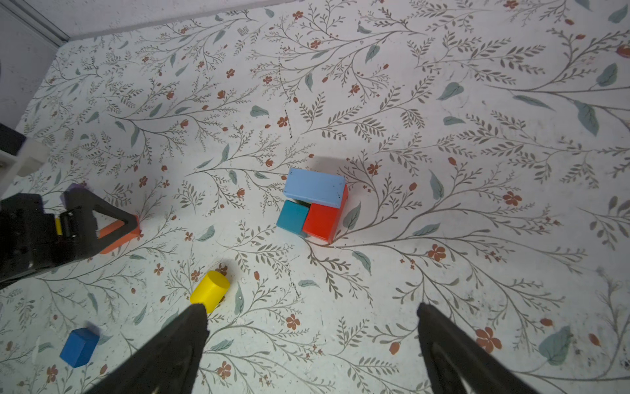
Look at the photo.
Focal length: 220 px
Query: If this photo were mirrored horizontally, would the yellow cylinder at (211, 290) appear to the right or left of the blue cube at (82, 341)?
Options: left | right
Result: left
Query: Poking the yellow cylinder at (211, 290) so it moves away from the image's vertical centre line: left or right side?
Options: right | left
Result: right
